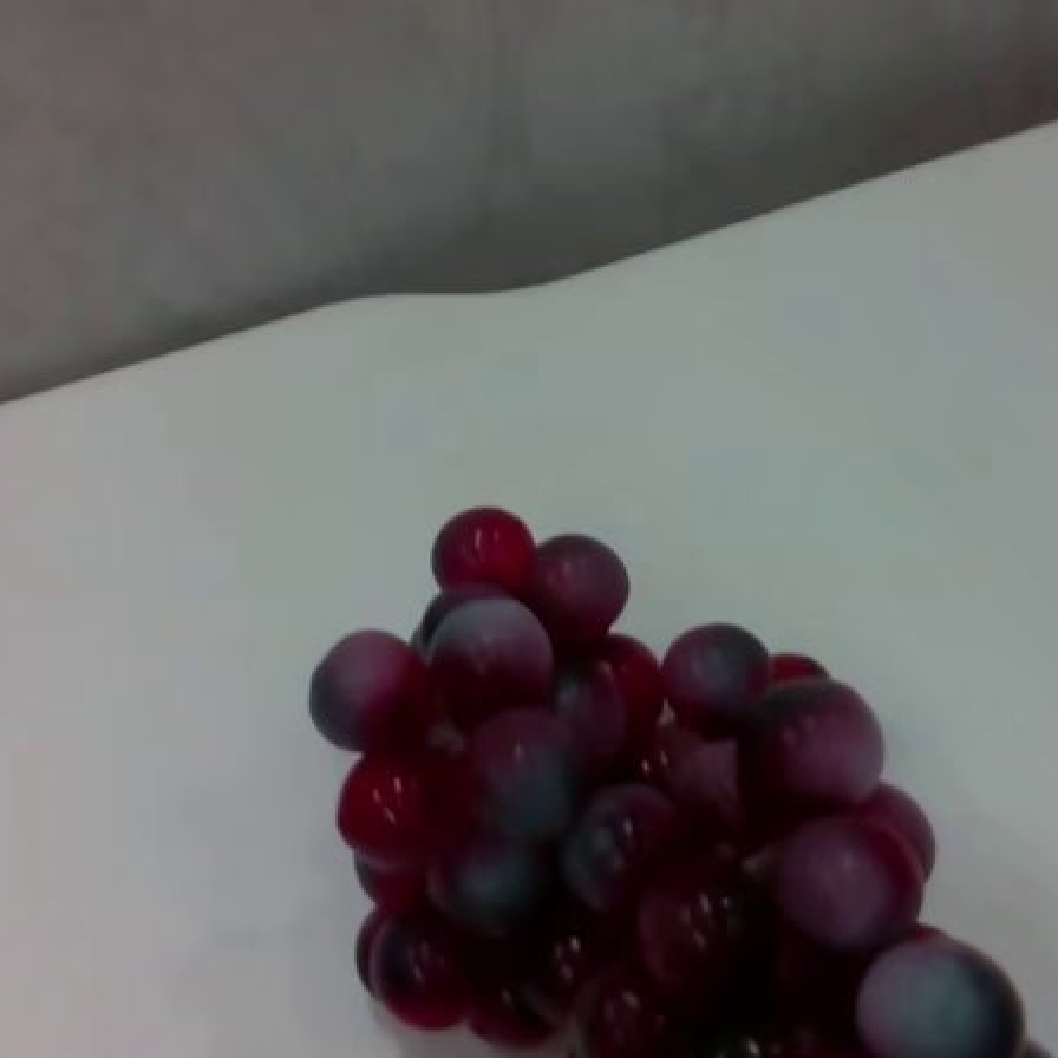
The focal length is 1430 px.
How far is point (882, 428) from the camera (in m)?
0.316
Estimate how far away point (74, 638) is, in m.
0.307
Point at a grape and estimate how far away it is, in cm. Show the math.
Position in the image: (634, 858)
Opposite edges: (584, 906), (655, 790)
Span in pixels = sqrt((655 - 584)**2 + (906 - 790)**2) = 136 px
Real span ~ 1.8 cm
Depth = focal length * real span / span in pixels = 1430 * 1.8 / 136 = 18.9 cm
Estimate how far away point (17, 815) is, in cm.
27.2
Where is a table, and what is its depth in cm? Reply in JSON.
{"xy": [138, 707], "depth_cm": 28.9}
